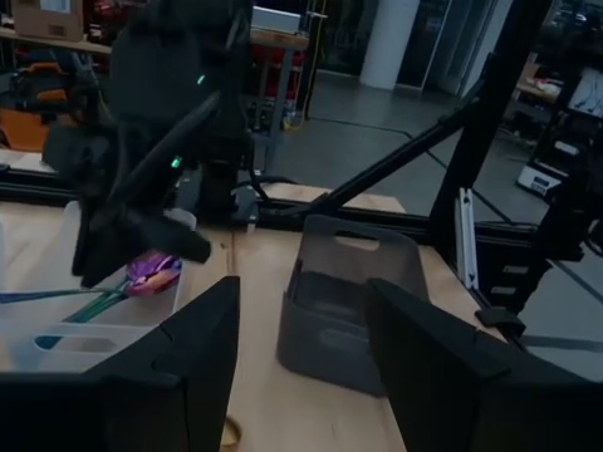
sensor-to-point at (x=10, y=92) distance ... 2.265 meters
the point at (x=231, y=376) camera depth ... 0.093 meters
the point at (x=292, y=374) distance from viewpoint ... 0.393 meters
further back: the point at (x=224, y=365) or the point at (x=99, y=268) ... the point at (x=99, y=268)
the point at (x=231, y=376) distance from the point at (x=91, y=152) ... 0.242 meters
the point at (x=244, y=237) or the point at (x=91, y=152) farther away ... the point at (x=244, y=237)
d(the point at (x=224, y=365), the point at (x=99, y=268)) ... 0.299 meters
